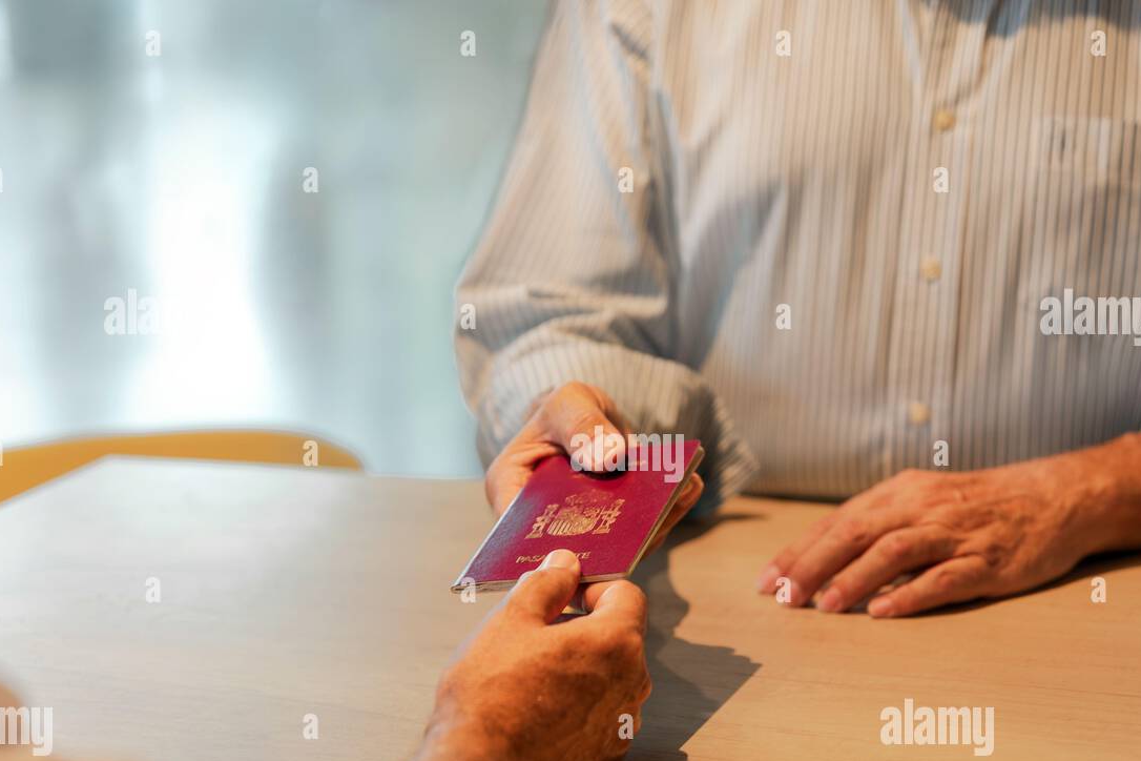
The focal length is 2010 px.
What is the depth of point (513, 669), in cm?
85.4
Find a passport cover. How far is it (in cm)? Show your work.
Pixel: (580, 519)
Endpoints: (451, 588), (703, 454)
Span in pixels = sqrt((703 - 451)^2 + (588 - 454)^2) = 285 px
Physical span: about 14.0 cm
Depth = focal length * physical span / span in pixels = 2010 * 14.0 / 285 = 98.7 cm
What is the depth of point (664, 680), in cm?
97.5
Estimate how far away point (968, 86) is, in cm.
119.6
